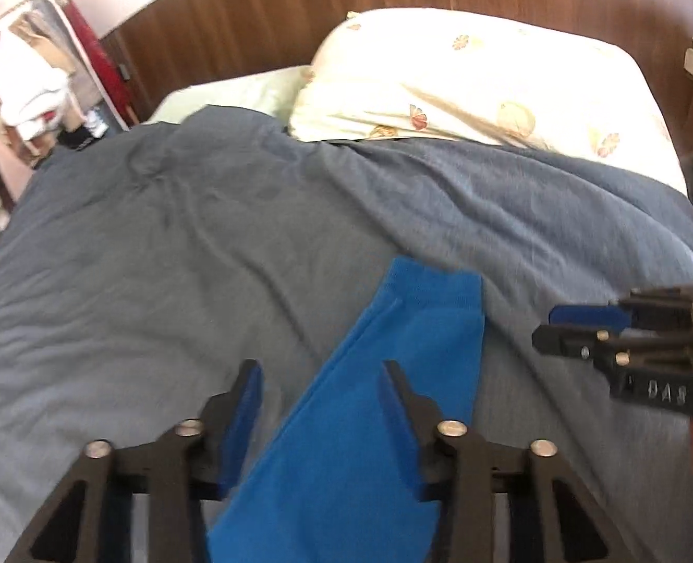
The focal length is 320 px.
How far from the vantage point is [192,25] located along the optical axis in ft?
2.20

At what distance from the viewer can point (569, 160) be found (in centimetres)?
31.1

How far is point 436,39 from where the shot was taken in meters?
0.37

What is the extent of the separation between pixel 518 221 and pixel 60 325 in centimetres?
64.0

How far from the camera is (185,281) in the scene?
13.80 inches

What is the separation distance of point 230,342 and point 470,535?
0.29 m

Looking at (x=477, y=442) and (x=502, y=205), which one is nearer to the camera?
(x=477, y=442)

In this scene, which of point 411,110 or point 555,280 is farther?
point 411,110

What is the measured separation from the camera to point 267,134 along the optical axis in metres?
0.46

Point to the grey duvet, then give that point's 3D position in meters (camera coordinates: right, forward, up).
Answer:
(124, 298), at (-0.296, 0.358, -0.022)

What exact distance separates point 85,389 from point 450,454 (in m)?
0.41

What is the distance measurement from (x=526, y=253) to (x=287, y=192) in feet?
1.00

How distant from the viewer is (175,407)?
0.26 metres

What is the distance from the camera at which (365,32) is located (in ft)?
1.38

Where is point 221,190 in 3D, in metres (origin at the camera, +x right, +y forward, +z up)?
(-0.178, 0.428, 0.134)

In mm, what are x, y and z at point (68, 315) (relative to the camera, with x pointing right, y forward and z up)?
(-426, 357, -51)

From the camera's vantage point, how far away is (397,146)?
410 millimetres

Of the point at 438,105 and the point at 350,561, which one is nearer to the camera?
the point at 350,561
